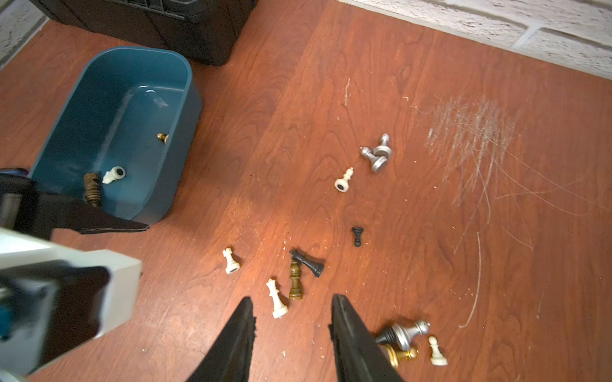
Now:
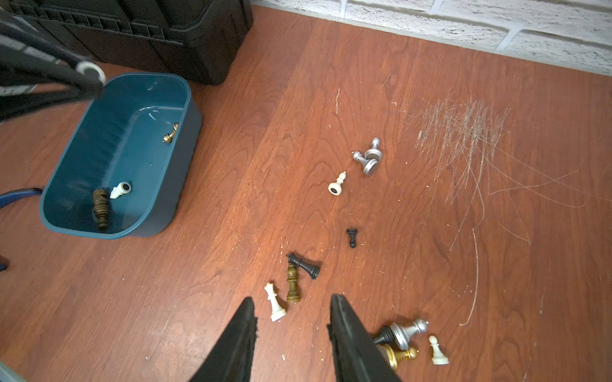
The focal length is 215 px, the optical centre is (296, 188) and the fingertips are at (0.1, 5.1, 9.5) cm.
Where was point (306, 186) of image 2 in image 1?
[311, 181]
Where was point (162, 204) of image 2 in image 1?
[161, 191]
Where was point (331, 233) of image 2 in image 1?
[336, 230]
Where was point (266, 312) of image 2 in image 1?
[267, 308]
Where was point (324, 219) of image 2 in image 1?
[329, 216]
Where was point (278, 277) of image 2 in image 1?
[280, 273]
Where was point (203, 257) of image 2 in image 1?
[202, 249]
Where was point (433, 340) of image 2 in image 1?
[432, 340]
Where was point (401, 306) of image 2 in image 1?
[403, 307]
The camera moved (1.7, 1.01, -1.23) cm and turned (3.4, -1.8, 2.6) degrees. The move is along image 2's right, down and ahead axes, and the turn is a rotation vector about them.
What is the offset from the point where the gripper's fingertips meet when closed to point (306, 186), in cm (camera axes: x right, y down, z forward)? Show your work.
Match in image 1: (311, 181)
Lens distortion: small
Without the rotation = (311, 181) rotated by (-3.4, 1.8, -2.6) degrees = (318, 193)
Disparity in x = 318 − 306 = 12 px
Pixels from centre = 318 − 296 = 22 px
Depth = (focal length × move right − pixels from centre × move ahead) / disparity = (215 × 1.7 − 22 × (-1.23)) / 12 = (365.5 − (-27.06)) / 12 = 392.56 / 12 = 32.7 cm
Right of the camera = (x − centre x) × depth / focal length = (306 − 296) × 32.7 / 215 = 1.5 cm
Down from the camera = (y − centre y) × depth / focal length = (186 − 188) × 32.7 / 215 = -0.3 cm
Offset = (right, down, depth) − fingertips = (1.5, -0.3, 32.7) − (0.1, 5.1, 9.5) = (1.4, -5.4, 23.2) cm
Is that point where the fingertips would close? no
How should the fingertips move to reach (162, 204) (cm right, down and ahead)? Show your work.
Match in image 1: (161, 191)
Lens distortion: small
Without the rotation = (161, 191) rotated by (-3.4, 1.8, -2.6) degrees = (170, 209)
Disparity in x = 170 − 162 = 8 px, too small to triangulate
Depth by eye ≈ 28.6 cm
Right of the camera = (x − centre x) × depth / focal length = (162 − 296) × 28.6 / 215 = -17.8 cm
Down from the camera = (y − centre y) × depth / focal length = (204 − 188) × 28.6 / 215 = 2.1 cm
Offset = (right, down, depth) − fingertips = (-17.8, 2.1, 28.6) − (0.1, 5.1, 9.5) = (-17.9, -3.0, 19.1) cm
Is that point where the fingertips would close? no
